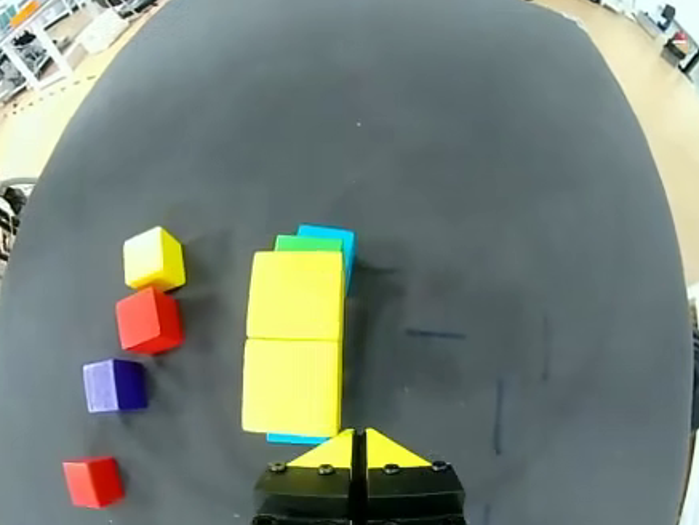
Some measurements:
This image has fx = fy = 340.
If the placed yellow cube at pixel column 295, row 296 were exchanged with the red cube at pixel column 149, row 328, would the placed yellow cube at pixel column 295, row 296 have to travel rightward in the camera's view?
no
Under the rule 'ignore the placed yellow cube at pixel column 295, row 296 unless it is the nearer of it and the red cube at pixel column 149, row 328 to the lens', is the placed yellow cube at pixel column 295, row 296 ignored?
no
To bring the red cube at pixel column 149, row 328 toward the placed yellow cube at pixel column 295, row 296, should the gripper drag it rightward in the image?
yes
Does dragging the purple cube at pixel column 114, row 381 leftward take it away from the middle of the image?
yes
